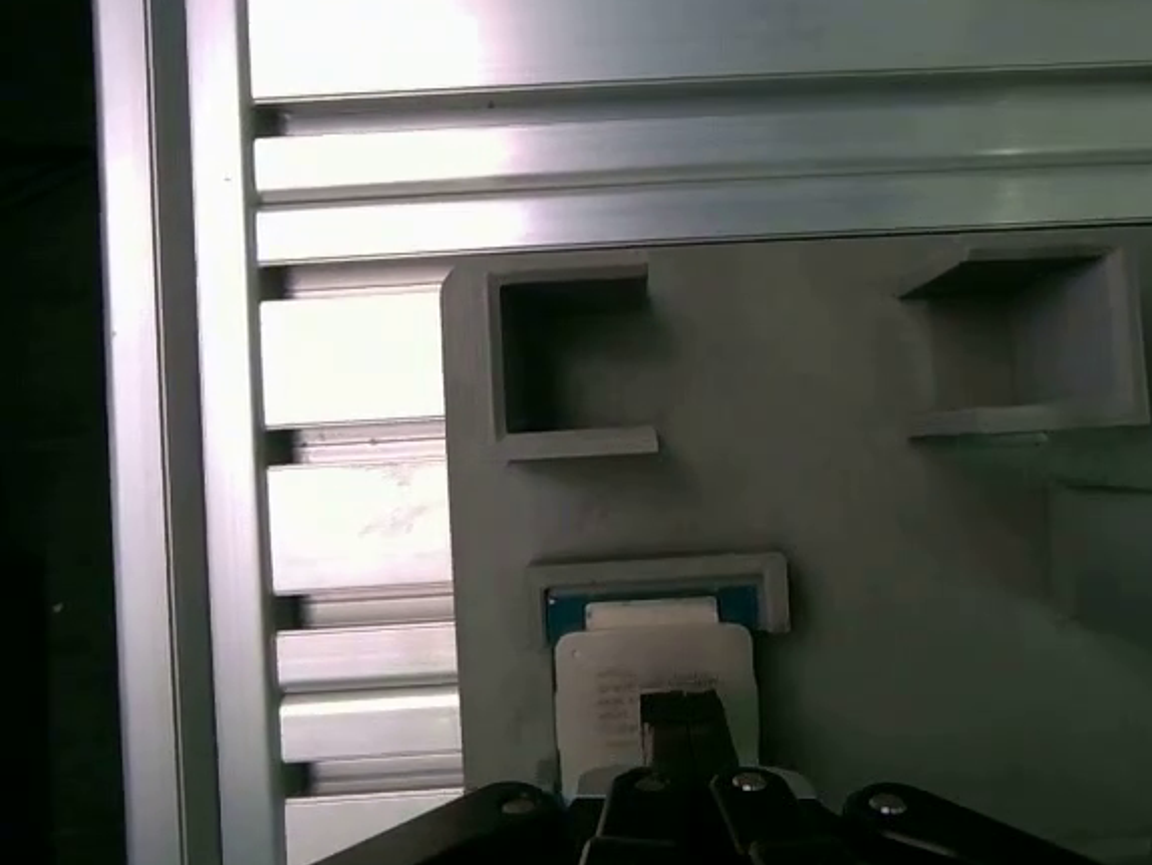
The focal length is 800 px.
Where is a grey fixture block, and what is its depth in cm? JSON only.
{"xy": [1032, 326], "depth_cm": 18.0}
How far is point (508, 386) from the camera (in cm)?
15.4
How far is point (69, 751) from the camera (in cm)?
100.9
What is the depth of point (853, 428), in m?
0.188
